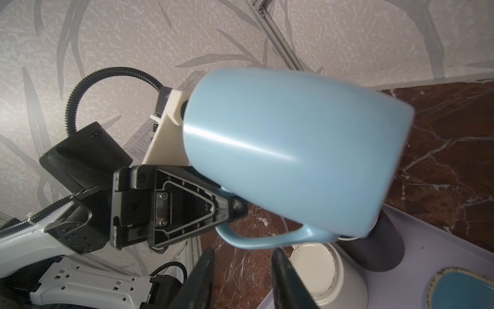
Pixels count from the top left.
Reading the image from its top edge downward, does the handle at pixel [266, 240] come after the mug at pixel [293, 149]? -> yes
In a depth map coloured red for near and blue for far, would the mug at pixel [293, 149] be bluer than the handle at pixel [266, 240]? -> no
